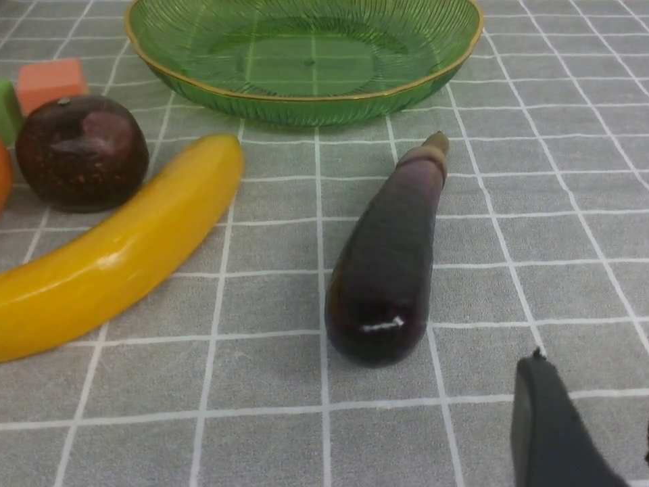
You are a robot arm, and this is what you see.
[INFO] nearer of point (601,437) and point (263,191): point (601,437)
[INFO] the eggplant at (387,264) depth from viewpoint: 24.8 cm
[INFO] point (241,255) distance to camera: 31.5 cm
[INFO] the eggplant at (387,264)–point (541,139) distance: 19.8 cm
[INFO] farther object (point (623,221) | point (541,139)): point (541,139)
